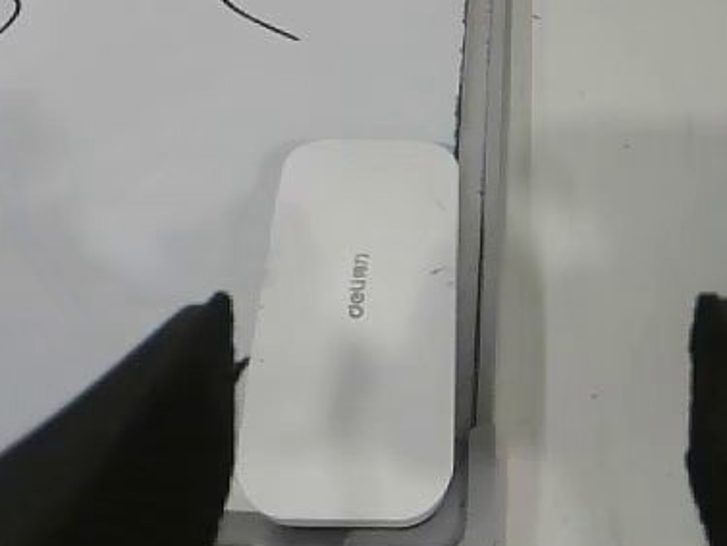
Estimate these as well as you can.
**What depth does the camera see the white eraser seen at x=355, y=325 at, in cm? A rough figure will do. Format: JSON**
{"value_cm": 27}

**Estimate the distance from the camera to the spot at pixel x=637, y=425. Answer in cm. A rough figure will do. Format: JSON**
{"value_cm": 29}

**At what distance from the camera does the spot at pixel x=454, y=74 appear, in cm? A rough figure will do. Format: JSON**
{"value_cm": 36}

**Out of the spot at pixel x=427, y=259 and the spot at pixel x=155, y=543, which one is the farther away? Format: JSON**
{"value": "spot at pixel x=427, y=259"}

**Between the spot at pixel x=616, y=305 and the spot at pixel x=186, y=514, what's closest to the camera? Format: JSON**
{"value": "spot at pixel x=186, y=514"}

**What depth does the camera see the spot at pixel x=652, y=207 at, in cm? A rough figure will do. Format: JSON**
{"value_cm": 33}

